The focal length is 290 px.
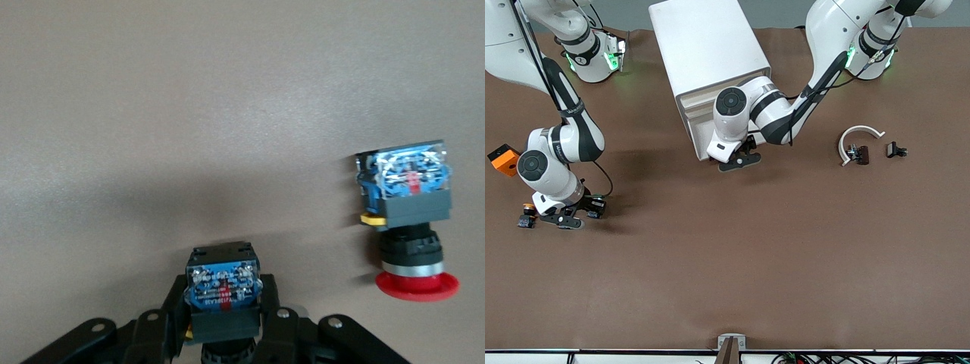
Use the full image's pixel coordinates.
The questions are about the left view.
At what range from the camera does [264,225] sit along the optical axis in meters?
0.170

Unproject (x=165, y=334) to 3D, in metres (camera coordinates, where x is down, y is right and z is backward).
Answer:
(0.054, -0.028, -0.104)

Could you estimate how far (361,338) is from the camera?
3.88 inches

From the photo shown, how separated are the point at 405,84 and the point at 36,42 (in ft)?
0.677

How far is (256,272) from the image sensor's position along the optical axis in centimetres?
13.7

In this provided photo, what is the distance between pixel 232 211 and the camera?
169 mm

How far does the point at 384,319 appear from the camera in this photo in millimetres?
175

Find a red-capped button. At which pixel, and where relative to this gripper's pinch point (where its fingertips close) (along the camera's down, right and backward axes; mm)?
(409, 228), offset (-37, 93, 20)

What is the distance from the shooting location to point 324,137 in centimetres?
16.5

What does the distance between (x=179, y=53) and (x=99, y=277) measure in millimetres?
137

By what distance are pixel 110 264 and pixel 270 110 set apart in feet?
0.423

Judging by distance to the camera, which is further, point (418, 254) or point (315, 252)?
point (315, 252)

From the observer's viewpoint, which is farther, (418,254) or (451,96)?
(451,96)

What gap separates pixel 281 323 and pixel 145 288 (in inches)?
3.84

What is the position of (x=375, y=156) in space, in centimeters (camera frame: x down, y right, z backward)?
(-1.3, 6.4, -14.3)

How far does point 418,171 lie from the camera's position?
0.455 ft

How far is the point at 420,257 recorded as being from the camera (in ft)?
0.466
